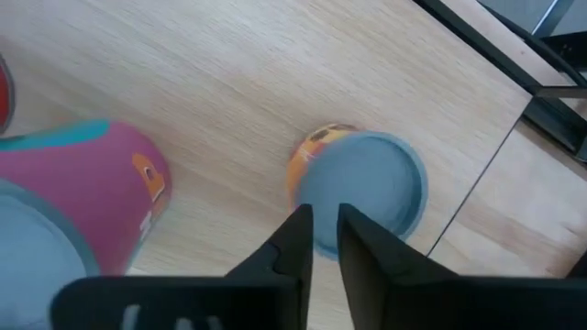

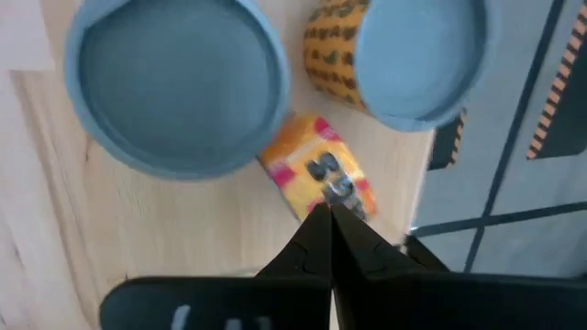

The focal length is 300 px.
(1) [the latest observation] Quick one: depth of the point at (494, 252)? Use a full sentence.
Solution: The camera is separated from the point at (494, 252) by 179.2 cm.
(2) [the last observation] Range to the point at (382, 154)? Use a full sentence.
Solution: Seen from the camera, the point at (382, 154) lies at a depth of 19.8 cm.
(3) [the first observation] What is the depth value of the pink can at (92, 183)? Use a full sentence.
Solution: The pink can at (92, 183) is at a depth of 8.7 cm.
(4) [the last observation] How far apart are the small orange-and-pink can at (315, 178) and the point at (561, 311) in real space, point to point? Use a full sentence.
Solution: The segment joining the small orange-and-pink can at (315, 178) and the point at (561, 311) has a length of 8.7 cm.
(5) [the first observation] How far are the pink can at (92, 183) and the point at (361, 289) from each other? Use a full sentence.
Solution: From the pink can at (92, 183) to the point at (361, 289) it is 8.2 cm.
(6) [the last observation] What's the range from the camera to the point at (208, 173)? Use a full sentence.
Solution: Measured from the camera, the point at (208, 173) is 10.4 cm away.
